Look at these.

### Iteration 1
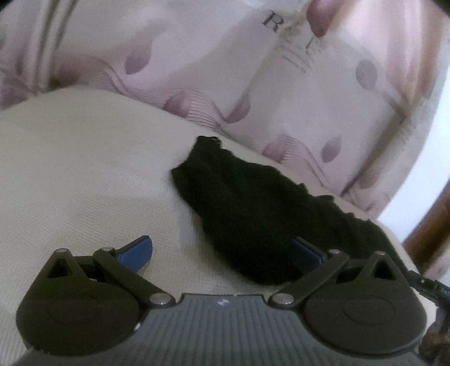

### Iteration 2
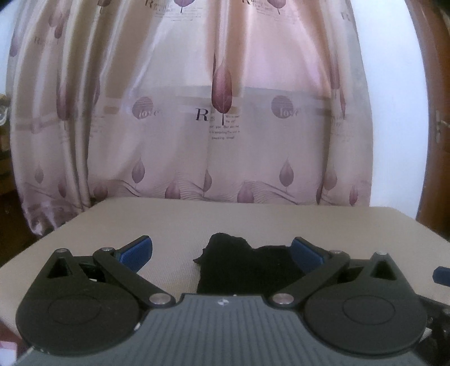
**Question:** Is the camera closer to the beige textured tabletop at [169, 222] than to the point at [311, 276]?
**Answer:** no

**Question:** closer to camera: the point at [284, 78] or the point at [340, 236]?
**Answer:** the point at [340, 236]

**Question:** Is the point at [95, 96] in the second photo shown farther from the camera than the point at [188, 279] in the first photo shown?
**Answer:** yes

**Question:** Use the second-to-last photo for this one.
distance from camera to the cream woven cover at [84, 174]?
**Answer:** about 0.183 m

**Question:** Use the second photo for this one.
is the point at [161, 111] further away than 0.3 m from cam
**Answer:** yes

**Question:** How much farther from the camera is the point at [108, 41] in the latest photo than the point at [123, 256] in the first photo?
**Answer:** 0.401 m

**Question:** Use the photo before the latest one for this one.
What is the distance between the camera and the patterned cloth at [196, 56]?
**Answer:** about 0.376 m

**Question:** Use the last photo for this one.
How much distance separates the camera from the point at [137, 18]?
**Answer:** about 0.518 m

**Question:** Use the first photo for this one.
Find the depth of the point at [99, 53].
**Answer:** about 0.328 m

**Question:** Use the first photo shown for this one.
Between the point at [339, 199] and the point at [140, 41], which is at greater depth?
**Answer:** the point at [339, 199]

